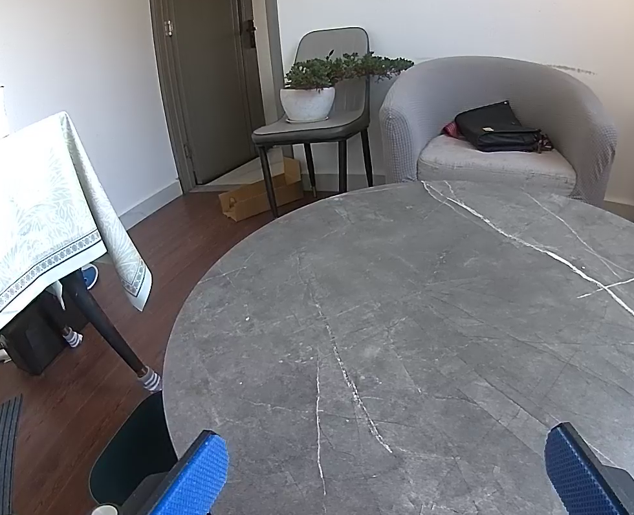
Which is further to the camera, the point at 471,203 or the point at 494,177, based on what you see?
the point at 494,177

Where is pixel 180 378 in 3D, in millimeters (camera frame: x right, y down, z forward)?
(-93, 76, 245)

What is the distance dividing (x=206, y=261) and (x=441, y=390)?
1.463 meters

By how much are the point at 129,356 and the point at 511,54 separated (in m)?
1.706

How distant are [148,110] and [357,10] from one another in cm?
134.2

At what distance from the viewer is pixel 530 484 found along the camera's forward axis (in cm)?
14.0

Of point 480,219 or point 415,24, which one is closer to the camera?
point 480,219

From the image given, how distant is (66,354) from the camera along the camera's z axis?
3.863 ft

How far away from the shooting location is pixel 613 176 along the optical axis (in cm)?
136.6

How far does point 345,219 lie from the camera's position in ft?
1.379

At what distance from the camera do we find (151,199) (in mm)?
2293

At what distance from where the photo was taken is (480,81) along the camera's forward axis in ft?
4.471

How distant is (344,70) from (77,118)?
141.1 cm

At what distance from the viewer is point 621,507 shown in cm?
5.0

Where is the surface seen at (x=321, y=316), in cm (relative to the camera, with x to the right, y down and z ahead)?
(0.3, 4.1, 28.1)

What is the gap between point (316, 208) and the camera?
1.512 ft

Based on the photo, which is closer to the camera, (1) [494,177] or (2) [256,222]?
(1) [494,177]

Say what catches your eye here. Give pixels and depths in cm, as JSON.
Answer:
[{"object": "bin", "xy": [127, 461], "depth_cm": 50.5}, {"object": "marble table", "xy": [450, 370], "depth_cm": 21.4}]
